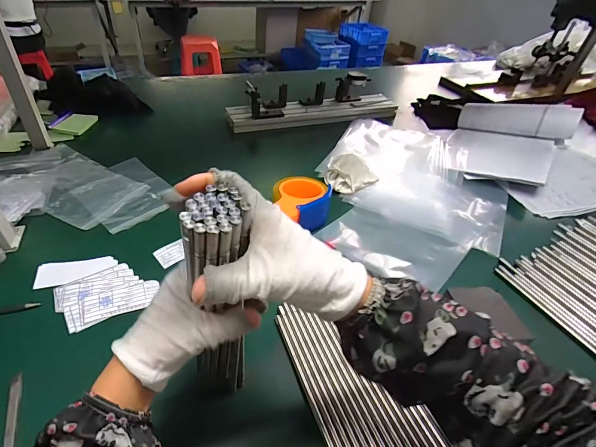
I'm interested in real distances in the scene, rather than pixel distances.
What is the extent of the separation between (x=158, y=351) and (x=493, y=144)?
0.855 meters

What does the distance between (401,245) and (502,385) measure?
36.6cm

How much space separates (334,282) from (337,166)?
475 millimetres

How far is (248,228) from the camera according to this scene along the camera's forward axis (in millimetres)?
232

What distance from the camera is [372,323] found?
0.777 feet

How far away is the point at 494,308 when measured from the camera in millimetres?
465

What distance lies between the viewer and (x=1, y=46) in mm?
554

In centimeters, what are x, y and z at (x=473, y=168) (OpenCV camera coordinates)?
(37.1, -11.7, 76.5)

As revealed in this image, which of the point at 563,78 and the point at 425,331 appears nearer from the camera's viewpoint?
the point at 425,331

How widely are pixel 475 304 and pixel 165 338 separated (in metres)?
0.399

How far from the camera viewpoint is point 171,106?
887mm

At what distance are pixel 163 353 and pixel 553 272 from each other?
0.553m

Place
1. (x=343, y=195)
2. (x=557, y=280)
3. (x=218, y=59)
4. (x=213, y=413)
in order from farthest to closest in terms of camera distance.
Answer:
1. (x=218, y=59)
2. (x=343, y=195)
3. (x=557, y=280)
4. (x=213, y=413)

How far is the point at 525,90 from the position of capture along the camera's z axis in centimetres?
121.8

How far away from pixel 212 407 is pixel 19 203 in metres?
0.470

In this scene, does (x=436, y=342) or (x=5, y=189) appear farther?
(x=5, y=189)

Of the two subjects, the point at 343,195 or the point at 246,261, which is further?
the point at 343,195

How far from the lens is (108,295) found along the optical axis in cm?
43.5

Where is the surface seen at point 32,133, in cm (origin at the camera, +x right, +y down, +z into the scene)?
(-55.7, -18.9, 65.6)

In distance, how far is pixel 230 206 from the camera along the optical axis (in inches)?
8.65

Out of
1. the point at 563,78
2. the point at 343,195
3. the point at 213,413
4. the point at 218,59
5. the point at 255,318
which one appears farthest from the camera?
the point at 218,59

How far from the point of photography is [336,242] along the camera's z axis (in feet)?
1.876

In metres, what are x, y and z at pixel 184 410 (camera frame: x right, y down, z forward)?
(-0.131, 0.213, 0.374)
